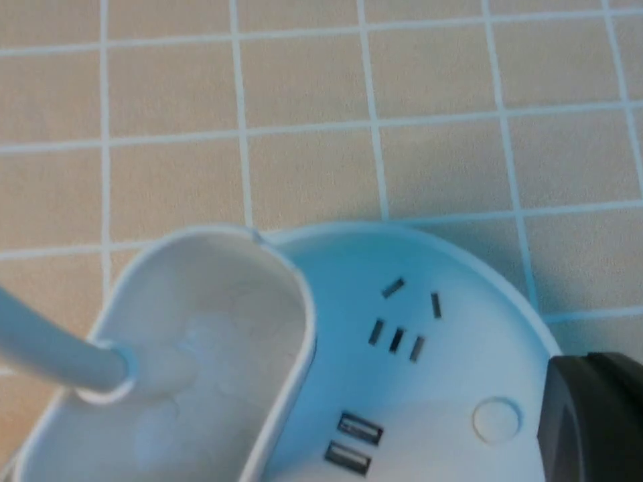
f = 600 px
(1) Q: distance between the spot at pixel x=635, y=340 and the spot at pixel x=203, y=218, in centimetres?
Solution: 15.4 centimetres.
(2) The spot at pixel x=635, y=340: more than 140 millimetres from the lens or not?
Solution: Yes.
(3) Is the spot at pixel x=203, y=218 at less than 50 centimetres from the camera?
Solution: Yes.
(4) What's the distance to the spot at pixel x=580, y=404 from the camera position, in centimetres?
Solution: 9.6 centimetres.
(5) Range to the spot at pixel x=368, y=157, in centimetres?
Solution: 21.6 centimetres.
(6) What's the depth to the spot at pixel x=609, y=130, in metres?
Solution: 0.217 metres.
